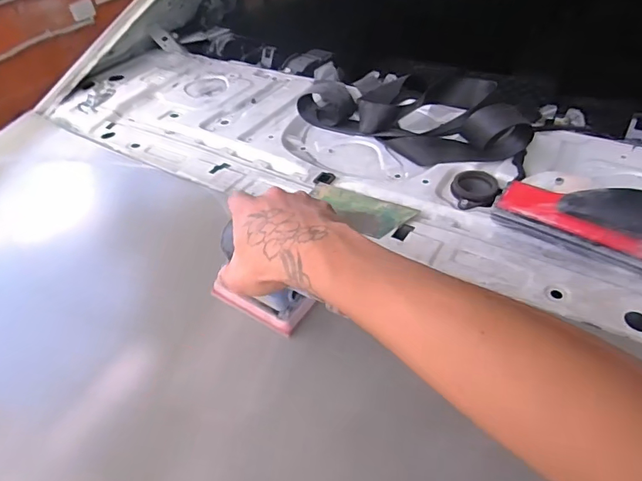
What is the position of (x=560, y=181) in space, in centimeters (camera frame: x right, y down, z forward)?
(29.4, -7.2, 56.7)

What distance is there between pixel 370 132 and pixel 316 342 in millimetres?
421

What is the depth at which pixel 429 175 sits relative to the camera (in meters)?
0.633

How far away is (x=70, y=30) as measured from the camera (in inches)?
91.53

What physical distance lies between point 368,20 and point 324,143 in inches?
54.23

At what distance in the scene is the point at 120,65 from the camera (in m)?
0.964

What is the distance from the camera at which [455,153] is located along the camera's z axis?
0.656 meters

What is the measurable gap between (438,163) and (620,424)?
0.505 m

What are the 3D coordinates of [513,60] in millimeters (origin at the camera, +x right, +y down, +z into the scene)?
(767, -718, 1842)

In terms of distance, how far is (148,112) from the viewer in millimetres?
832

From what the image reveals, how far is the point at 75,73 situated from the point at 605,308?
971 mm

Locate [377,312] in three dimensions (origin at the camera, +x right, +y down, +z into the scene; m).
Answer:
(0.032, 0.041, 0.264)

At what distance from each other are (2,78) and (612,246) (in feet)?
8.136

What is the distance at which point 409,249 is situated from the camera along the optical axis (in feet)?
1.719

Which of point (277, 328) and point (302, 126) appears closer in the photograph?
point (277, 328)

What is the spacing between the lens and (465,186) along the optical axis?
0.599 metres

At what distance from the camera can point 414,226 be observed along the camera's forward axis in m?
0.561

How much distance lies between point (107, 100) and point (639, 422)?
36.85 inches

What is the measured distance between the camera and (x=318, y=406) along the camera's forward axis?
38.1 cm

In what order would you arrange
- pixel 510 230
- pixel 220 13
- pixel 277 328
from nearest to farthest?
pixel 277 328
pixel 510 230
pixel 220 13

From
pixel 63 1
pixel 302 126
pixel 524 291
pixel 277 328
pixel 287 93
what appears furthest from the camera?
pixel 63 1

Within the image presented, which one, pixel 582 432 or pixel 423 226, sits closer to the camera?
pixel 582 432

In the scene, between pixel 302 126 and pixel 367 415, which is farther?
pixel 302 126
